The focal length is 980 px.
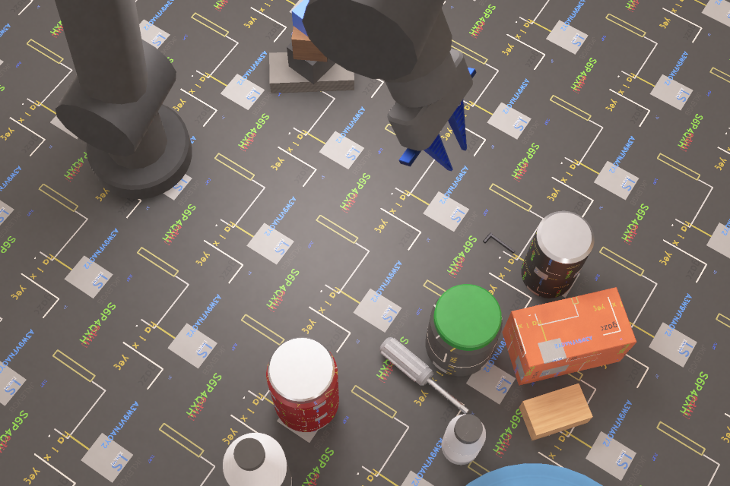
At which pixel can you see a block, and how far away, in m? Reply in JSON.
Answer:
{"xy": [555, 411], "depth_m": 1.135}

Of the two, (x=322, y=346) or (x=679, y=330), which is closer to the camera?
(x=322, y=346)

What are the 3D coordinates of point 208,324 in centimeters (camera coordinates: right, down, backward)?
(-19.1, 10.0, -120.3)

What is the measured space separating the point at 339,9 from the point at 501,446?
1.953 feet

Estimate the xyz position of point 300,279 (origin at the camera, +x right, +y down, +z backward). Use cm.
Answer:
(-8.0, 4.6, -122.8)

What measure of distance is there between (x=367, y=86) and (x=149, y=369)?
1.568 ft

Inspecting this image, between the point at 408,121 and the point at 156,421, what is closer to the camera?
the point at 408,121

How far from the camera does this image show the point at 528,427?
1.150m

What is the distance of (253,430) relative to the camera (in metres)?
1.152

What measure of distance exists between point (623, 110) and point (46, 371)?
818mm

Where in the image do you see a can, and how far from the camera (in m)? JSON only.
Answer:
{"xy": [557, 254], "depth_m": 1.113}

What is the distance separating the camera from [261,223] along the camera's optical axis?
4.127 ft

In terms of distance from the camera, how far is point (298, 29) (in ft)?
4.068

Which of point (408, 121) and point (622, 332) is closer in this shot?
point (408, 121)

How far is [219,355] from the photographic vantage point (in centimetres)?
118.8

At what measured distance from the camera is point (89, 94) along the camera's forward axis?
1094 millimetres

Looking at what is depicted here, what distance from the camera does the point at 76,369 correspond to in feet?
3.869

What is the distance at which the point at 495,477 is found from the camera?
1111 millimetres

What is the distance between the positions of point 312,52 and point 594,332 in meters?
0.496
